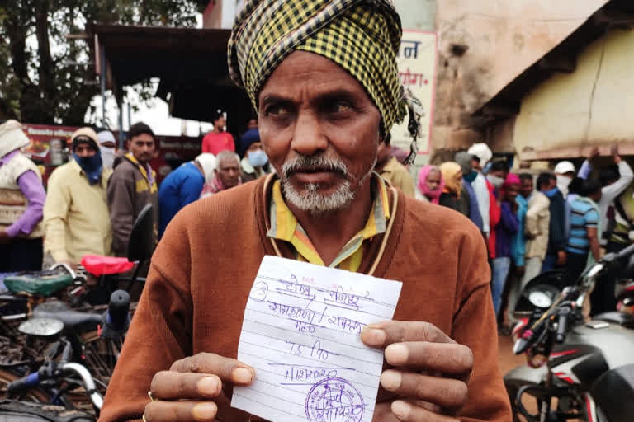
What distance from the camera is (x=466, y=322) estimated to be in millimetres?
1237

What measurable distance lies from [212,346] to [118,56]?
7679mm

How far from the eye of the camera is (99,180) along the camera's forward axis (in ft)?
13.0

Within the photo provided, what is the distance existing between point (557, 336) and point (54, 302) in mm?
2854

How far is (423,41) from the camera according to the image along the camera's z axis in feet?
19.9

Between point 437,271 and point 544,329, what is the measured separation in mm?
1932

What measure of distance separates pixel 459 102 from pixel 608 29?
2.54 m

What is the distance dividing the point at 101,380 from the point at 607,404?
9.17 feet

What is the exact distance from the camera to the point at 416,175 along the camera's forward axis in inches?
273

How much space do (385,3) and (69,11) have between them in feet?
50.7

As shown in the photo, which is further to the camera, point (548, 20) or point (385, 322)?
point (548, 20)

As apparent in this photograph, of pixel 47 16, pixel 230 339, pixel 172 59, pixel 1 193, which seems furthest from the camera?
pixel 47 16

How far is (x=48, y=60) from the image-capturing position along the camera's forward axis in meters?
14.4

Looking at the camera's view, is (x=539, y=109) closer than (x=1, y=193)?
No

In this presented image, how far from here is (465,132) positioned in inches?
350

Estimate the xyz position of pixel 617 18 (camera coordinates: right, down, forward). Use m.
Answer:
(4.21, -2.70, 6.65)

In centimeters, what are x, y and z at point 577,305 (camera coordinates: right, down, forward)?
(148, 54, 270)

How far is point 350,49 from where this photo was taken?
47.7 inches

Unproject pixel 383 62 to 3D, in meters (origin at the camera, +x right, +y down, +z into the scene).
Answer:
(0.18, -0.41, 1.30)

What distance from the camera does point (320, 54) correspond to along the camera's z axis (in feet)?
3.92

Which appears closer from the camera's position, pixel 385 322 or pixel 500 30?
pixel 385 322

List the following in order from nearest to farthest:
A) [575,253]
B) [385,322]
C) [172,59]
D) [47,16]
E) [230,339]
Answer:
[385,322]
[230,339]
[575,253]
[172,59]
[47,16]

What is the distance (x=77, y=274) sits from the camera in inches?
122
